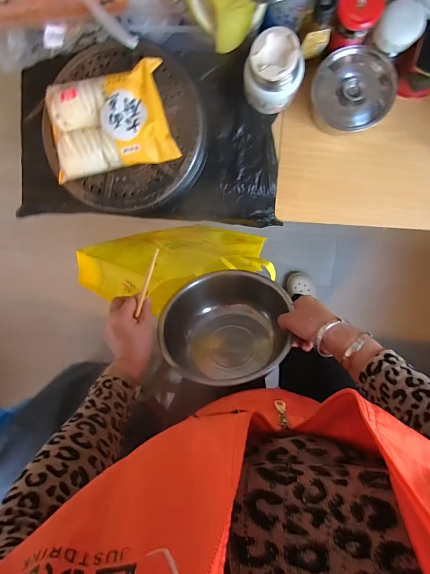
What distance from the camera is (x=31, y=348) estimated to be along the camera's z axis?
1.39 meters

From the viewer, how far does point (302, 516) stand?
193 mm

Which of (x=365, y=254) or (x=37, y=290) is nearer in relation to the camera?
(x=365, y=254)

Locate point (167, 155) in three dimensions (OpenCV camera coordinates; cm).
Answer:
(-7.9, -22.0, 53.9)

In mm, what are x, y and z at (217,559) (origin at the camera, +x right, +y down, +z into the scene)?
(0, 101, 136)

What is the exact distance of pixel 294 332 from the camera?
0.49 metres

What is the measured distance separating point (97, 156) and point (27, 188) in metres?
0.21

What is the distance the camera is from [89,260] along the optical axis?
622mm

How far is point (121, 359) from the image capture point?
480 mm

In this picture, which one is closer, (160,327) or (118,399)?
(118,399)

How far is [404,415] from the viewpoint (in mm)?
376

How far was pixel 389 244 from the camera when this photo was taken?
3.636ft

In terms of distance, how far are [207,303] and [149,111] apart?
33.0cm

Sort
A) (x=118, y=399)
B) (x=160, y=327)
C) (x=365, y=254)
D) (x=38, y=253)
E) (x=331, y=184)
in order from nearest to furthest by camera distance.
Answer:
(x=118, y=399)
(x=160, y=327)
(x=331, y=184)
(x=365, y=254)
(x=38, y=253)

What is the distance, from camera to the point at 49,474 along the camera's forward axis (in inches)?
13.60

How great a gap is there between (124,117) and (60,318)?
3.760 ft

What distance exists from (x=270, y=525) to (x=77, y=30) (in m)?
0.70

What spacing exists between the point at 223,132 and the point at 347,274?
0.73 metres

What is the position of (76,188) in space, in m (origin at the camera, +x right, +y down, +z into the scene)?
(-0.248, -0.176, 0.577)

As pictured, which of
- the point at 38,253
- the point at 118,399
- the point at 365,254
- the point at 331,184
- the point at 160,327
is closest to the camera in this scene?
the point at 118,399

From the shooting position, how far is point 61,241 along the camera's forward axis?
1.37 meters

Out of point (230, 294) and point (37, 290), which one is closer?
point (230, 294)

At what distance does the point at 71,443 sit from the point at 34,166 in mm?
510
